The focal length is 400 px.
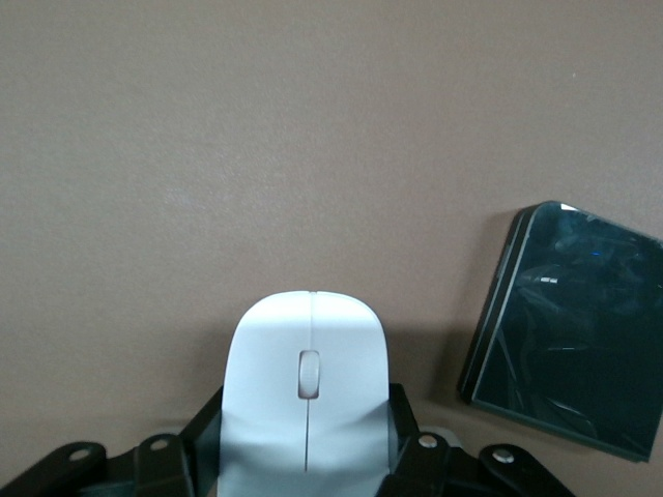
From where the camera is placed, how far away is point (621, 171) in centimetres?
16.8

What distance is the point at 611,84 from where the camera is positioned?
0.169 meters

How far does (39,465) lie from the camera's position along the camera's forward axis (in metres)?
0.105

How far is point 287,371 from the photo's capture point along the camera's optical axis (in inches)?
5.50

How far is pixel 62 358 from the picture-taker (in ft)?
0.496

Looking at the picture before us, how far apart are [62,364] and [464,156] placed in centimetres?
17.7

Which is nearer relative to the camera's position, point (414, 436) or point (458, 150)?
point (414, 436)

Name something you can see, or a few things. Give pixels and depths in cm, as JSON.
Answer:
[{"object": "phone", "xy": [568, 384], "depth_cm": 15.0}, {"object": "mouse", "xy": [308, 400], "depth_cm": 13.7}]

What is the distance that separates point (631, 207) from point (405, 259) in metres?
0.100

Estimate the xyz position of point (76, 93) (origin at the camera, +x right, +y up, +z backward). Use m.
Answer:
(-0.101, 0.062, -0.155)

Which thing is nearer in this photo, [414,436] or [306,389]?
[414,436]

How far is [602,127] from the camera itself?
0.168 m

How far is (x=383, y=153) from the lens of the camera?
0.162m

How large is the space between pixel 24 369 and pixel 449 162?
0.601 feet

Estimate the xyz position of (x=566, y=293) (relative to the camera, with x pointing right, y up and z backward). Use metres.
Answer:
(0.088, -0.015, -0.151)

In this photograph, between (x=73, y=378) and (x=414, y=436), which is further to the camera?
(x=73, y=378)

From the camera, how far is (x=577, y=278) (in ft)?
0.496

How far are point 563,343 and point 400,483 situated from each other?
9.5 cm
